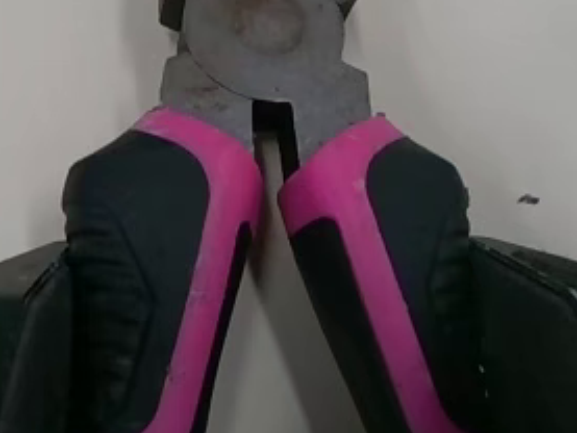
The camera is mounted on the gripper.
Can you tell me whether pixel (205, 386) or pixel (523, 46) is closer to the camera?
pixel (205, 386)

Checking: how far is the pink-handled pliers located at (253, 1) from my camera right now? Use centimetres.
10.0 centimetres

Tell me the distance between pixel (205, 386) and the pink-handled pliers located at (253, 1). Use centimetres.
4.6 centimetres

